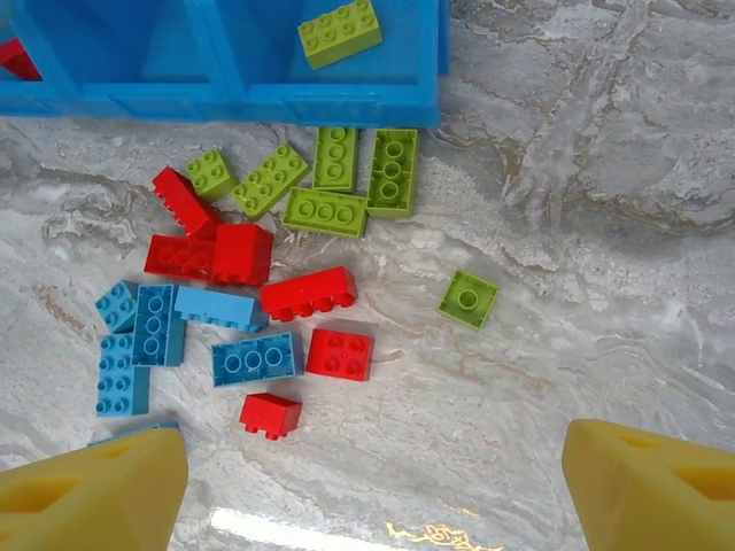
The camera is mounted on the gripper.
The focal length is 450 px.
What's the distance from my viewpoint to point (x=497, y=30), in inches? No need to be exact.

14

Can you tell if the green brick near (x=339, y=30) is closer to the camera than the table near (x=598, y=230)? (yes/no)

no

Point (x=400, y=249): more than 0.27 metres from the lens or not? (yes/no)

yes

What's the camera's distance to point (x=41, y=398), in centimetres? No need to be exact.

38

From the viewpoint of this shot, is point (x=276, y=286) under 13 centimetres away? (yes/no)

no

